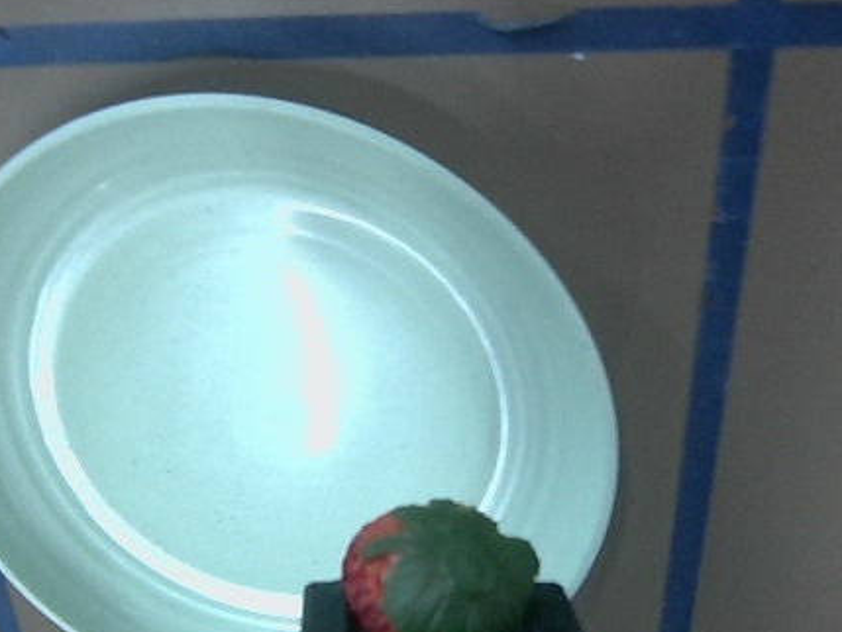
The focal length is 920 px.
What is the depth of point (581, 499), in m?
0.256
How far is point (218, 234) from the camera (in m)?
0.247
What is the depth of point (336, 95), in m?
0.231
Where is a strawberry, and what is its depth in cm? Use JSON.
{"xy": [436, 585], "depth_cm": 13.3}
